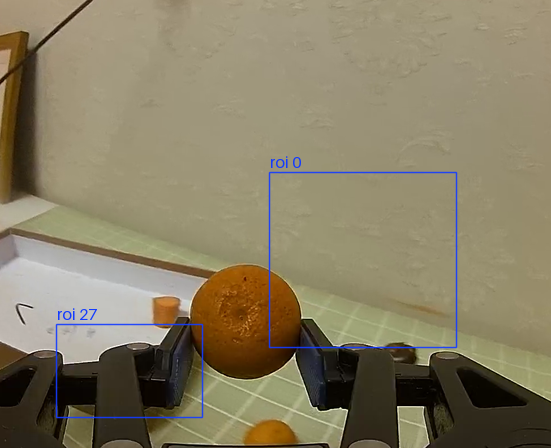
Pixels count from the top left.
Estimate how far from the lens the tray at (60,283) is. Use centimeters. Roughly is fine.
48 cm
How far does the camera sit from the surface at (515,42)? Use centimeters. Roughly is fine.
39 cm
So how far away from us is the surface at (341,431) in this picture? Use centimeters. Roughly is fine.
33 cm
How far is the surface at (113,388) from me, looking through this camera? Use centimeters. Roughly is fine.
7 cm
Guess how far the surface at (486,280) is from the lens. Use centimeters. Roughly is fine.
47 cm
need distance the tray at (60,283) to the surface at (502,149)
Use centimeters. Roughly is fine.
56 cm
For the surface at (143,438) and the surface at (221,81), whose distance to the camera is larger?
the surface at (221,81)
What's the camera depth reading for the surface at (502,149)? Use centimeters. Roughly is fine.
43 cm
